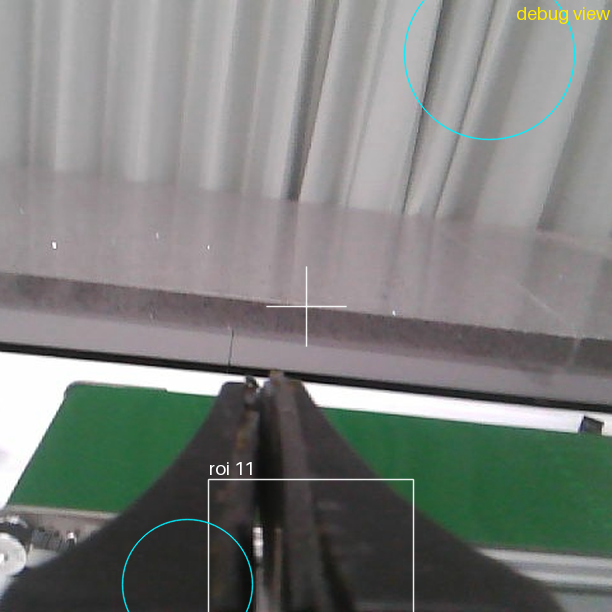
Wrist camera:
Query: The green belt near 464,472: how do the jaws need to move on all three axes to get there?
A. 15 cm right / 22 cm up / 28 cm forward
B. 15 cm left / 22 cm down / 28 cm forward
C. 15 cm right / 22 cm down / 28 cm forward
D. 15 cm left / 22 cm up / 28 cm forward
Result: C
